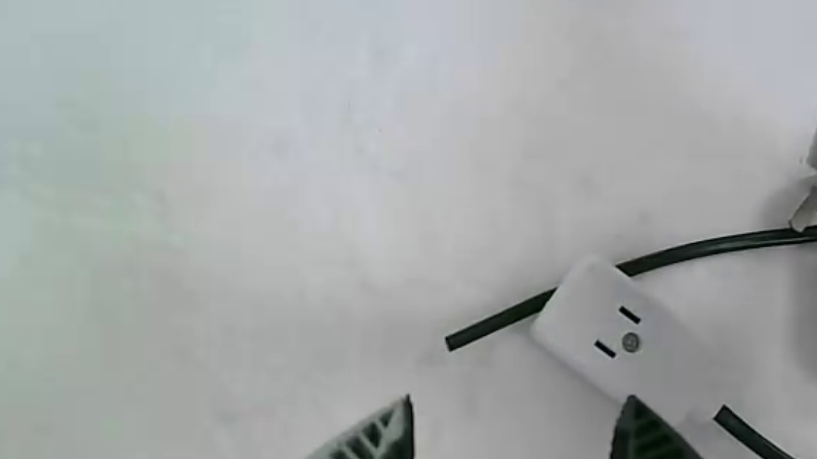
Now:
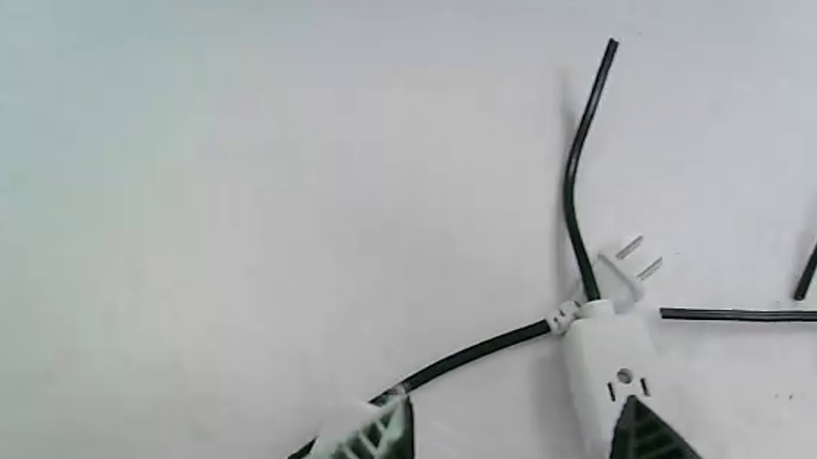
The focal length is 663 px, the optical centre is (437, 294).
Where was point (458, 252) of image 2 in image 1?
[738, 122]
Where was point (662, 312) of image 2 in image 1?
out of view
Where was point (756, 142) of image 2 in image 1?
out of view
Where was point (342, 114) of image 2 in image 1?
out of view
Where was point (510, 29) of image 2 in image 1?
out of view
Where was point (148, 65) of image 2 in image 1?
out of view
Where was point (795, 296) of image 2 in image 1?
out of view
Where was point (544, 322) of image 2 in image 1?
out of view
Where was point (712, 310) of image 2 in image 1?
out of view
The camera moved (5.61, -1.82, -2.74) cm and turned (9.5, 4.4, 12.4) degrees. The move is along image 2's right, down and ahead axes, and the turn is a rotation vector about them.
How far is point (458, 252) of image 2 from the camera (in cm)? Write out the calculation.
In image 1: (738, 122)
Lens distortion: small
With the camera's turn undone = (738, 122) rotated by (-9.5, -4.4, -12.4) degrees = (640, 187)
Parallax in x = 640 - 458 = 182 px
Pixels from centre = 640 - 437 = 203 px
Depth = (focal length * move right - pixels from centre * move ahead) / parallax = (663 * 5.61 - 203 * (-2.74)) / 182 = (3719.43 - (-556.22)) / 182 = 4275.65 / 182 = 23.5 cm
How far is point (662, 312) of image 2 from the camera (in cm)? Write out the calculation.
In image 1: out of view, so can't triangulate
Estimated depth: about 23.1 cm
